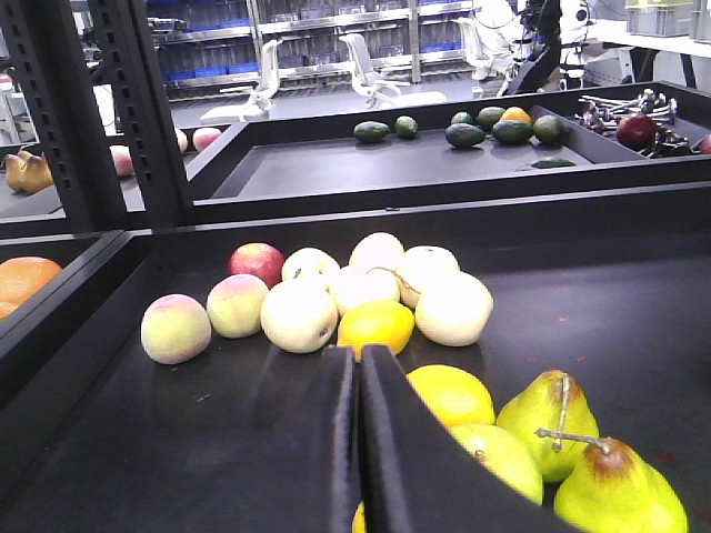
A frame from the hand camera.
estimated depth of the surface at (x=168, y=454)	0.505 metres.
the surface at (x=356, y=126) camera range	1.594 metres.
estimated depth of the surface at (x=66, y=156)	0.840 metres.
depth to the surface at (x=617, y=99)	1.533 metres.
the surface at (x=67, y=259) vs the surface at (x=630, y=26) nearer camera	The surface at (x=67, y=259).
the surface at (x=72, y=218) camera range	0.883 metres.
